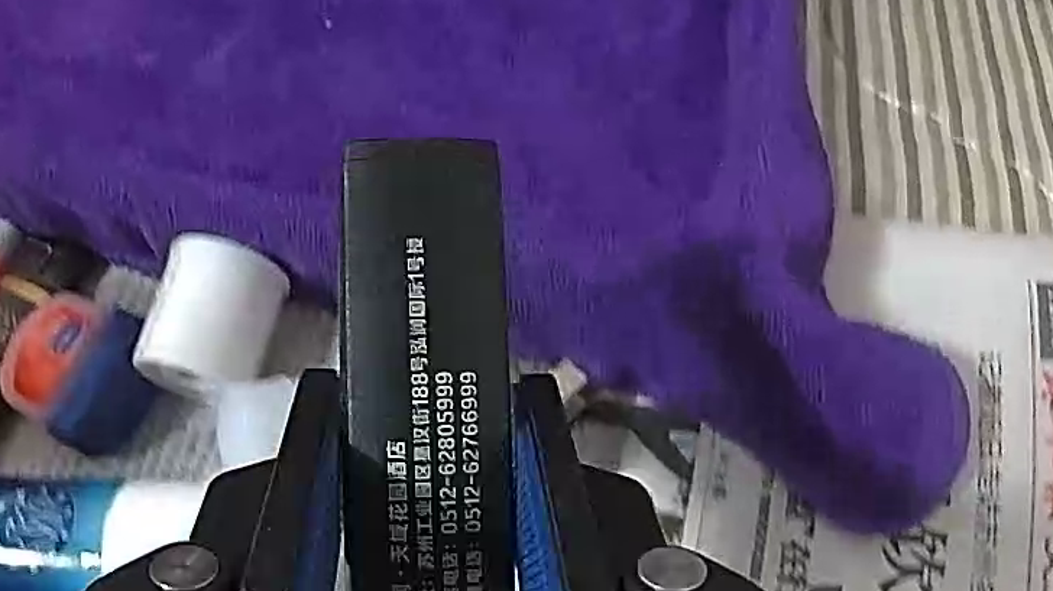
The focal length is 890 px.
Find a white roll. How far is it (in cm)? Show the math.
Position in the image: (220, 295)
Edge pixels: (155, 300), (270, 340)
Size in pixels = sqrt((270 - 155)^2 + (340 - 300)^2) = 122 px
Physical size: about 2.7 cm
Depth = focal length * physical size / size in pixels = 890 * 2.7 / 122 = 19.7 cm
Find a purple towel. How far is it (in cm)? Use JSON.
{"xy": [132, 28], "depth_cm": 28.1}
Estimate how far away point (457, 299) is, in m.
0.109
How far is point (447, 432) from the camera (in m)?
0.103
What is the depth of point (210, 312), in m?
0.189
